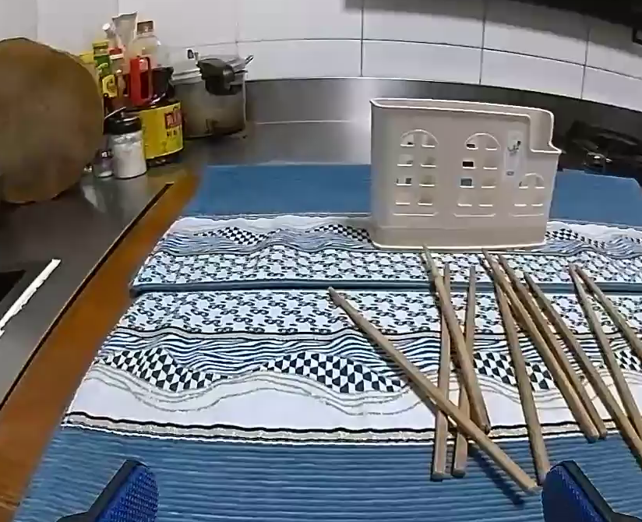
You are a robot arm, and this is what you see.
- Please report the distance between the lens and pixel column 353, row 1. [inches] Return JSON.
- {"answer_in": 44.5}
- Which one is closer up, pixel column 430, row 413 or pixel column 521, row 47? Return JSON.
- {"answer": "pixel column 430, row 413"}
- How far away does pixel column 467, row 435 sit from the point where this was shot? [inches] Return JSON.
- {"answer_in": 9.8}
- Which of pixel column 432, row 456 and pixel column 518, row 400 is the camera farther from? Return JSON.
- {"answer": "pixel column 518, row 400"}
- Is pixel column 265, row 298 in excess of 9 inches from the lens? Return JSON.
- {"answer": true}
